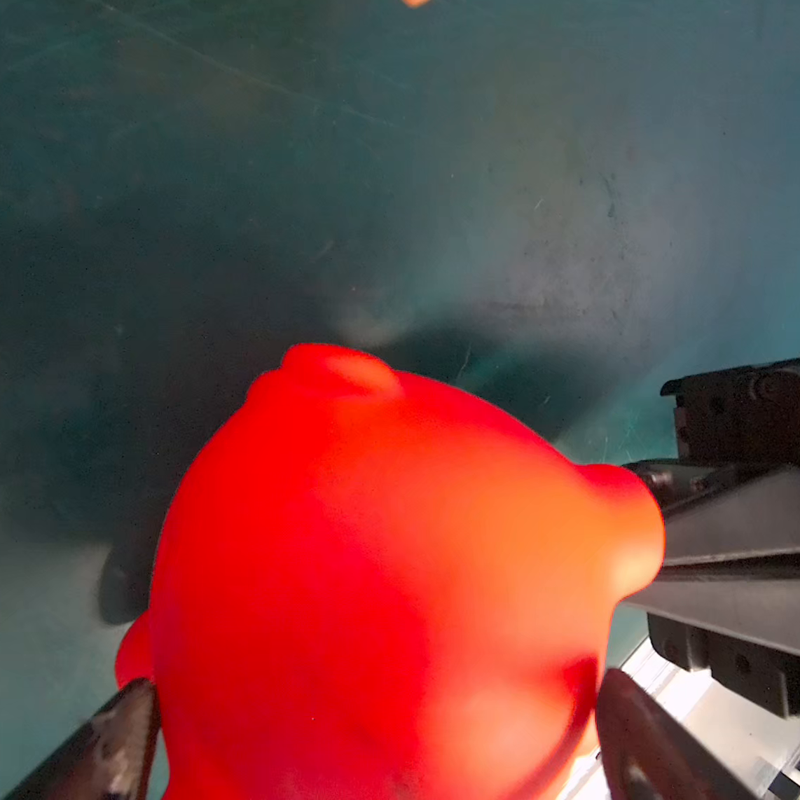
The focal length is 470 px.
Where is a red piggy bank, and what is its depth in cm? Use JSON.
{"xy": [398, 567], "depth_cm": 8.0}
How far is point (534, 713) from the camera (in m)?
0.081
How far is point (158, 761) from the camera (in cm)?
14.7
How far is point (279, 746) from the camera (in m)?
0.080
